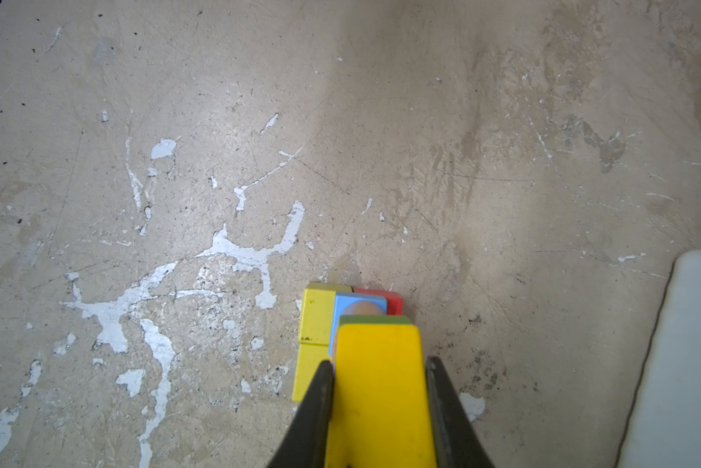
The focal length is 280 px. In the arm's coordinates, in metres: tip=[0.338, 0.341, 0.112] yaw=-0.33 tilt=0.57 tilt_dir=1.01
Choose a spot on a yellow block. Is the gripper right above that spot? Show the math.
Yellow block: pixel (381, 421)
Going straight down, the gripper lands at: (370, 378)
Error right in the image ≈ 0.001 m
Error up in the image ≈ -0.007 m
Image right, in the arm's axes = (cos(yaw), sin(yaw)) = (cos(-0.33), sin(-0.33)) = (0.946, -0.324)
Image up, in the arm's axes = (-sin(yaw), cos(yaw)) = (0.324, 0.946)
Move = error right × image right + error up × image up = 0.001 × (0.946, -0.324) + (-0.007) × (0.324, 0.946) = (-0.001, -0.007) m
Goal = tip + move = (0.338, 0.341) + (-0.001, -0.007) = (0.337, 0.334) m
Length of the move = √((-0.001)² + (-0.007)²) = 0.007 m
Lined up (within 0.02 m)? 0.007 < 0.02, so yes
